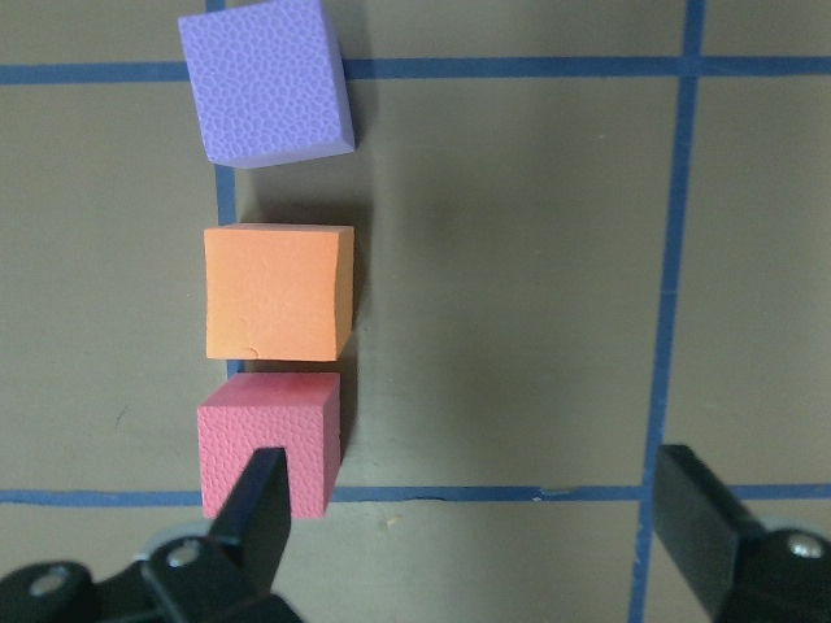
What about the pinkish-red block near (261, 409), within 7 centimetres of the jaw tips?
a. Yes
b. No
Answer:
b
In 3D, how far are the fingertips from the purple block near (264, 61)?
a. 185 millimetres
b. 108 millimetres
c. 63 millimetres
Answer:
a
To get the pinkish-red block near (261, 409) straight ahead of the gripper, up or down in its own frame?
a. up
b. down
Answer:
b
